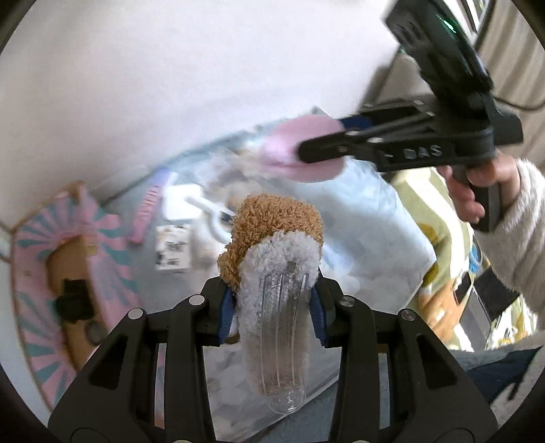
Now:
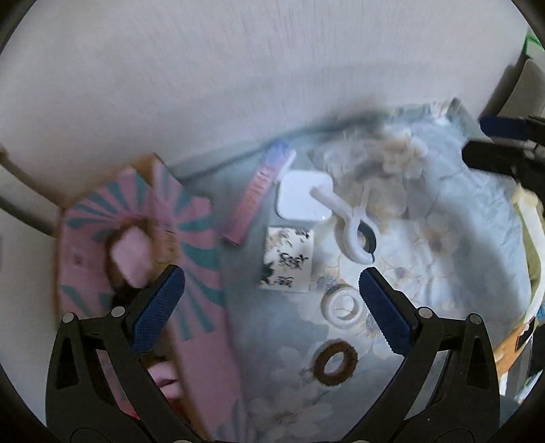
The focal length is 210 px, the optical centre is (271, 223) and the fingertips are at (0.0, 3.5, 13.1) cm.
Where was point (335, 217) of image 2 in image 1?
[204, 214]
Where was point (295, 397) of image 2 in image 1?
[207, 361]
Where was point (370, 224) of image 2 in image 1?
[231, 214]
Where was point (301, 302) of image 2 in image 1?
[187, 277]
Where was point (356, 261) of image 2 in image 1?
[221, 241]
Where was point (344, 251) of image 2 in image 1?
[213, 236]
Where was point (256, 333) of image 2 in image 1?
[159, 306]
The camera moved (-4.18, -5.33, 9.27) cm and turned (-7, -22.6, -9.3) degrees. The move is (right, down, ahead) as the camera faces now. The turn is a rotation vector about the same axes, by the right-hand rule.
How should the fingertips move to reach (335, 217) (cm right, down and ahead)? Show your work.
Match in image 1: (204, 214)
Lens distortion: too large to triangulate
Depth by eye ~ 22.4 cm
Right of the camera ~ 7.0 cm
Down from the camera ~ -0.7 cm
From the fingertips = (right, down, depth) - fingertips = (7.0, -0.7, 22.4) - (0.0, 3.5, 13.1) = (7.0, -4.2, 9.3) cm
Would the fingertips close on that exact spot? no
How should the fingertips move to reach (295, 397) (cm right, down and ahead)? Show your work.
Match in image 1: (207, 361)
Lens distortion: too large to triangulate
Depth by eye ~ 16.7 cm
Right of the camera ~ 2.5 cm
Down from the camera ~ 18.7 cm
From the fingertips = (right, down, depth) - fingertips = (2.5, 18.7, 16.7) - (0.0, 3.5, 13.1) = (2.5, 15.2, 3.6) cm
Would the fingertips close on that exact spot? no
